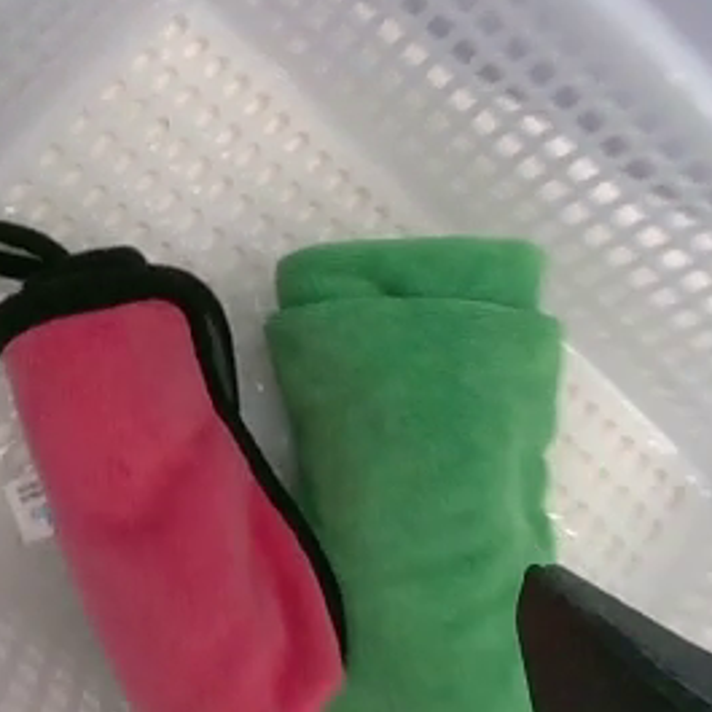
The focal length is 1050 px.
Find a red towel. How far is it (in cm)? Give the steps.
Pixel: (192, 554)
Opposite edges: (56, 531), (257, 448)
Apparent size = √((257 - 56)² + (531 - 448)²) = 217 px
True size ≈ 5.7 cm
Distance from the camera = focal length · true size / apparent size = 1050 · 5.7 / 217 = 27.6 cm
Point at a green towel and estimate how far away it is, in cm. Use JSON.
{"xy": [412, 345], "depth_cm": 27.2}
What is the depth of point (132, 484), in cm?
26.4
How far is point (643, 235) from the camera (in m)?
0.310
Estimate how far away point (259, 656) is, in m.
0.266
